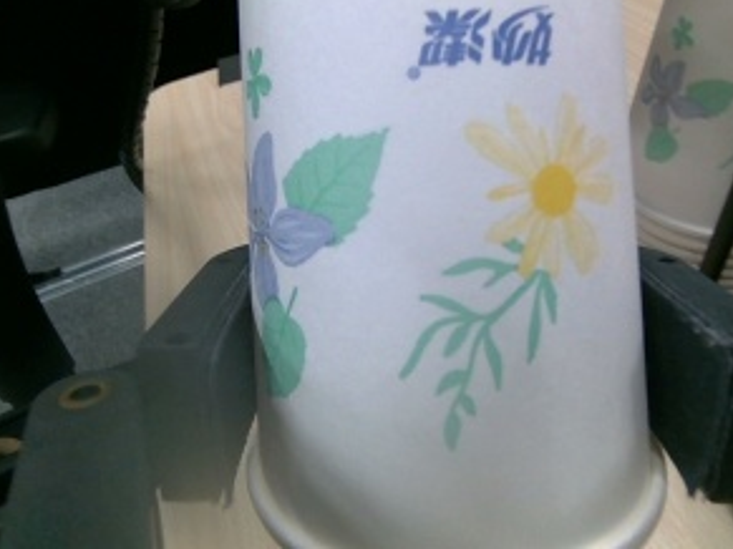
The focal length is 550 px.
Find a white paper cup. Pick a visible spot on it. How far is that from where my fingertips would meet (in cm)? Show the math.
Where the fingertips would meet: at (432, 278), depth ≈ 11.2 cm
White paper cup: at (454, 431), depth ≈ 5.5 cm
Ahead = object depth - fingertip depth = 5.5 - 11.2 = -5.7 cm
Right of the fingertips ≈ -0.2 cm
Down from the fingertips ≈ 1.2 cm
Total distance = sqrt(ahead^2 + right^2 + down^2) = sqrt((-5.7)^2 + (-0.2)^2 + 1.2^2) = 5.8 cm
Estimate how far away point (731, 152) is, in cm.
15.4
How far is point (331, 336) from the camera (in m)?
0.058
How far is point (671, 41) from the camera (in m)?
0.154
